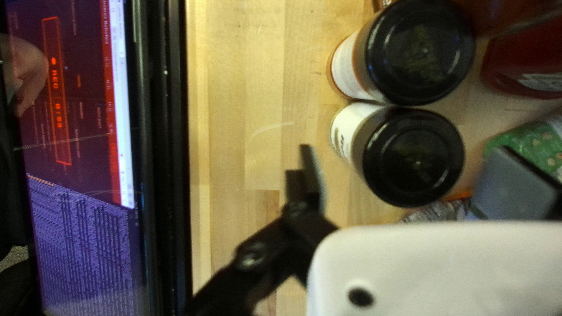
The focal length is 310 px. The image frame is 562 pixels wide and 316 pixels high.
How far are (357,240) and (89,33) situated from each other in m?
0.244

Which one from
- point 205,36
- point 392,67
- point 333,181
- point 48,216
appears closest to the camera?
point 392,67

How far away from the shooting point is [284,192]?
0.247m

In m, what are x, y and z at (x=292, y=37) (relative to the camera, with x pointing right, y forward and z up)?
(0.013, 0.225, 0.085)

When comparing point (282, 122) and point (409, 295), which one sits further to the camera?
point (282, 122)

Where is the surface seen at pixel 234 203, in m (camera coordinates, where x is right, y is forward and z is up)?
(-0.033, 0.249, -0.041)

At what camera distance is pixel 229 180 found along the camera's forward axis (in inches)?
9.67

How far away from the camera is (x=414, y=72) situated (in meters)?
0.126

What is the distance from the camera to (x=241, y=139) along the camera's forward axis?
0.239 meters

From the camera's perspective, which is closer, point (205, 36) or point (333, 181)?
point (205, 36)

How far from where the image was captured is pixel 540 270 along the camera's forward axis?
7.1 cm

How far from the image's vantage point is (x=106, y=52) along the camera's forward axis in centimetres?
22.4

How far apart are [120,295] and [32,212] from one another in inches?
6.31

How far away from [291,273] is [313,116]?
143mm

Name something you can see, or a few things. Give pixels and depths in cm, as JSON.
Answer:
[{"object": "screen", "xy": [82, 234], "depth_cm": 28.0}, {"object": "black-capped jar", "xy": [410, 155], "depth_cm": 13.3}]

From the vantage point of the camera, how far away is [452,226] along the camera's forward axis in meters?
0.091

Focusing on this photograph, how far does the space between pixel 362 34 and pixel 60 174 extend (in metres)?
0.291

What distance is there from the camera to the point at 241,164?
9.58 inches
